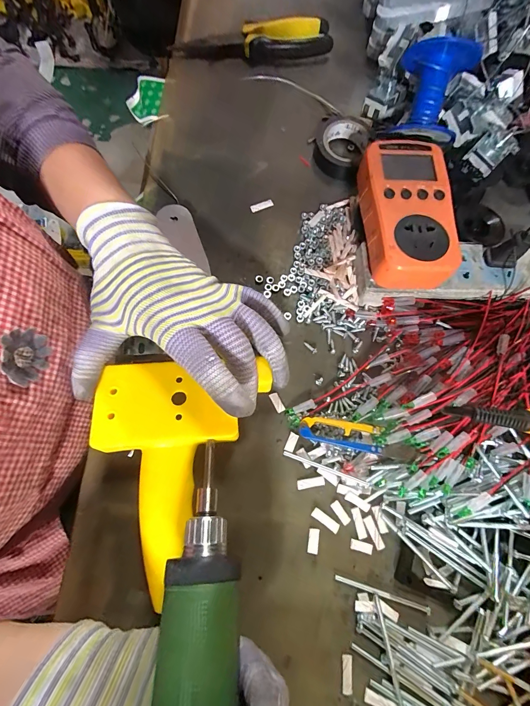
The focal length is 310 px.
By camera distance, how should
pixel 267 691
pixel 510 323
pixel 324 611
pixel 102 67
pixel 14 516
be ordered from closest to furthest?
pixel 267 691
pixel 14 516
pixel 324 611
pixel 510 323
pixel 102 67

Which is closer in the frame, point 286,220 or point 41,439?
point 41,439

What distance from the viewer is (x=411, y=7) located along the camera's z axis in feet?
1.134

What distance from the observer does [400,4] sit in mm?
357

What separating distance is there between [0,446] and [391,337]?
0.975 ft

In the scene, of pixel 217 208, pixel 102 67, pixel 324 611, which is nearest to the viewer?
pixel 324 611

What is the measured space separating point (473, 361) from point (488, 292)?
0.222ft

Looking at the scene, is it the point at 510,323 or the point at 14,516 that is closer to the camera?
the point at 14,516

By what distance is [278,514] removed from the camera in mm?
240

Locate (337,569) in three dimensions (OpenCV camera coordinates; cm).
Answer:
(5.5, 16.4, 23.2)

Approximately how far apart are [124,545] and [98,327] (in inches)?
6.52

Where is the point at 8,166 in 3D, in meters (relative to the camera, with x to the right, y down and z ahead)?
(-0.210, -0.153, 0.252)

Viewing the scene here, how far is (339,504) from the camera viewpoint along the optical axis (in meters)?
0.244

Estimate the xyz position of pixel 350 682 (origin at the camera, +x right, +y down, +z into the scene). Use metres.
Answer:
(0.059, 0.229, 0.213)

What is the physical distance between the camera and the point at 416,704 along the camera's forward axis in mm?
210

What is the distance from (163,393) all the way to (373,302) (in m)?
0.197

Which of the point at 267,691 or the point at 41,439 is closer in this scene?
the point at 267,691

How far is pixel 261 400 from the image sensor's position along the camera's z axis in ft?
0.865

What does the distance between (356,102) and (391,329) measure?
0.290 meters

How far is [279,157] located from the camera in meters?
0.343

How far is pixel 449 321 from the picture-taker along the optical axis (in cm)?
26.5

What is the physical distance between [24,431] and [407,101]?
1.549ft

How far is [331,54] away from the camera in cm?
39.6
